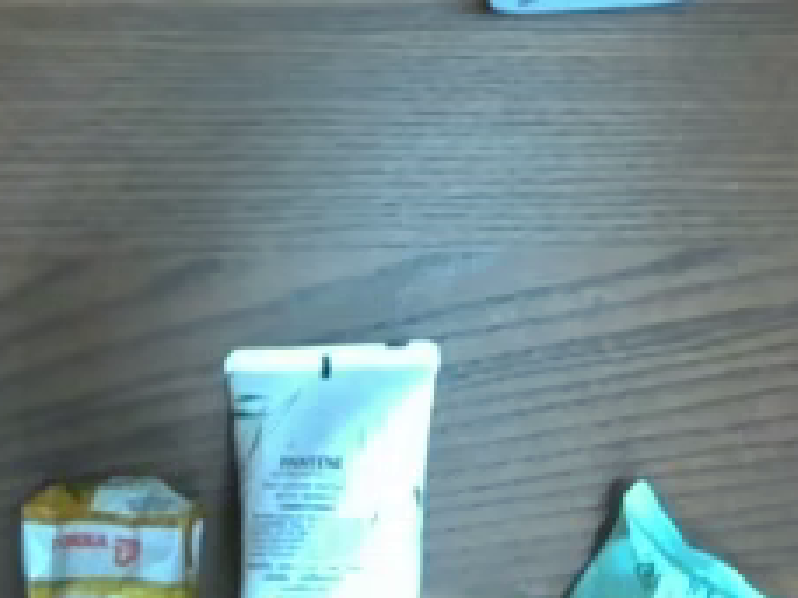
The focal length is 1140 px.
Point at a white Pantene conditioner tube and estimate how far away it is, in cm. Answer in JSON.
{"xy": [327, 403], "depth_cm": 37.7}
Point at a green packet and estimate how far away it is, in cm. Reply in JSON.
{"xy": [110, 533], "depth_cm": 34.7}
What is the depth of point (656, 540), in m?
0.394
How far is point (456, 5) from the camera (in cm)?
42.9
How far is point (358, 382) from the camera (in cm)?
37.9
